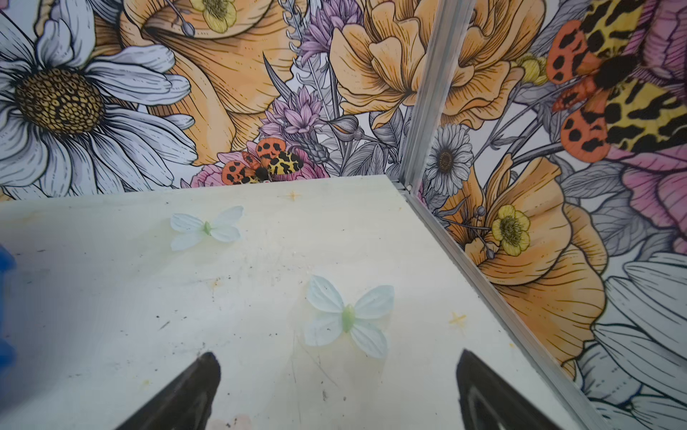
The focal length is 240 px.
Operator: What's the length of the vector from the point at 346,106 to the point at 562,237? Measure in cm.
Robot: My estimate is 36.9 cm.
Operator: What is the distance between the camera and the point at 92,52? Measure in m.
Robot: Roughly 0.320 m from the viewpoint.
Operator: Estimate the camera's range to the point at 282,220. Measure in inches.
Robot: Close to 15.2 in.
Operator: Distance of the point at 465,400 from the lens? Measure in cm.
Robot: Roughly 8.6 cm from the viewpoint.
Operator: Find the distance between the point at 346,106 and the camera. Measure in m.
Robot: About 0.445 m from the camera.
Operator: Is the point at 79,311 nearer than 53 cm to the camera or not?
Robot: Yep
